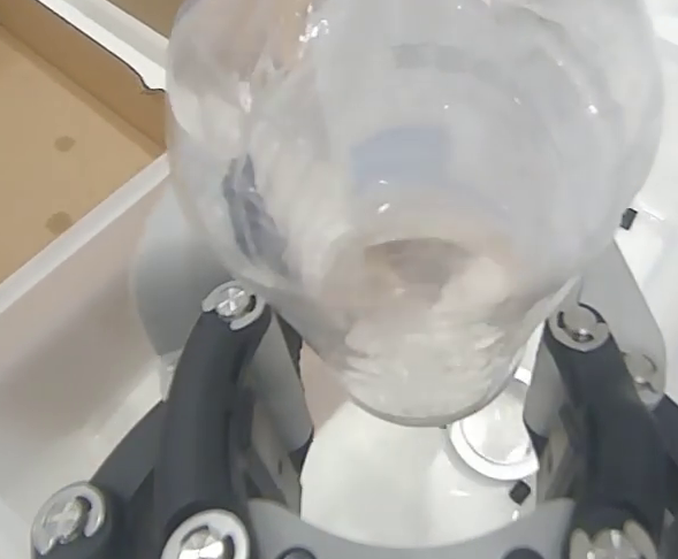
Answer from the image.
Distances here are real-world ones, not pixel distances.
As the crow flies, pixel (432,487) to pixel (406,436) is 23 millimetres.
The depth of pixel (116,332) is 246 millimetres.
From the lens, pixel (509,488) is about 247 millimetres away.
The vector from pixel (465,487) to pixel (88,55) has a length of 301 millimetres.
